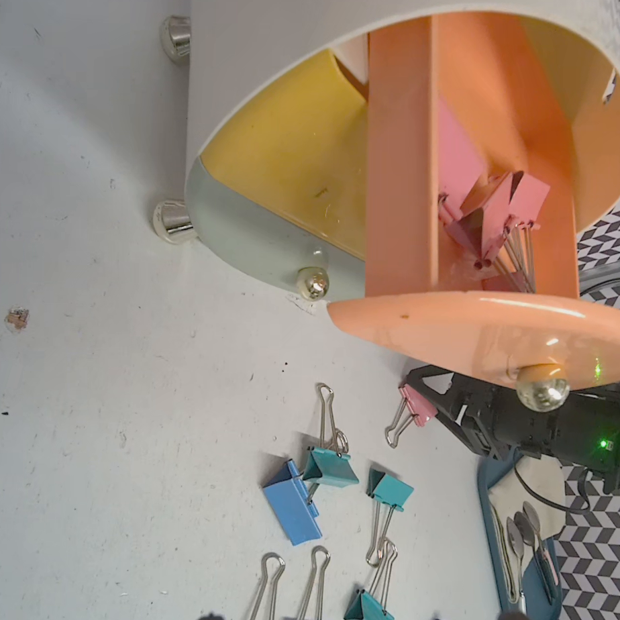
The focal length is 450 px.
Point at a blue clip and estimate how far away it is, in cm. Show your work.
Position in the image: (286, 492)
Edge pixels: (277, 474), (310, 540)
Size in the image = √((310 − 277)² + (540 − 474)²) = 74 px
Actual size ≈ 5.4 cm
Distance from the camera = focal length × actual size / size in the image = 450 × 5.4 / 74 = 32.8 cm
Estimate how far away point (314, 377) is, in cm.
39.3
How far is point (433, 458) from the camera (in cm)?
53.3
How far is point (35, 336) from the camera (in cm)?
23.1
